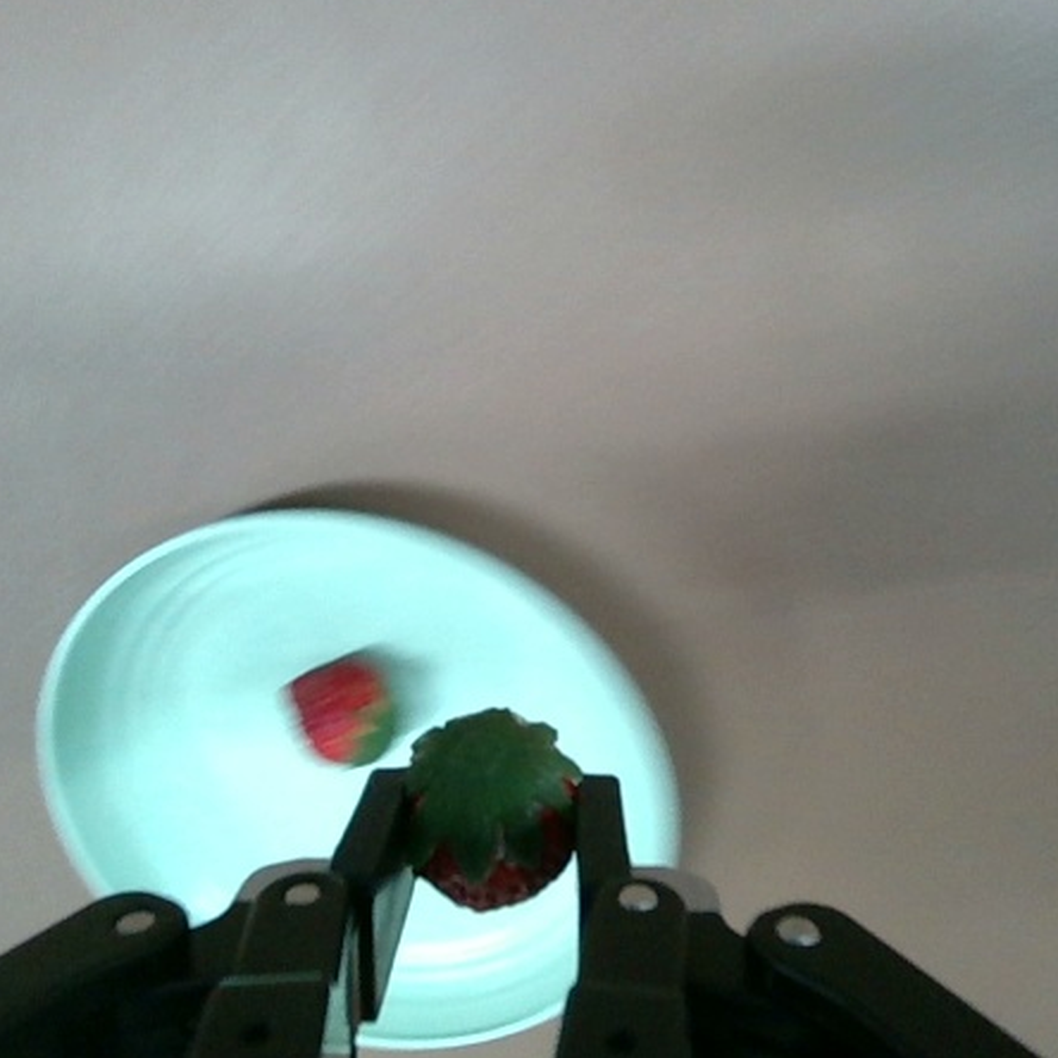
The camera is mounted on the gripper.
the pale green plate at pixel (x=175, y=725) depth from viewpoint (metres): 0.310
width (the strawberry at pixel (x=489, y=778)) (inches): 1.0
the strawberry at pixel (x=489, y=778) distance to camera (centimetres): 14.5
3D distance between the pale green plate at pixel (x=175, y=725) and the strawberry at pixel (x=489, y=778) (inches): 8.1
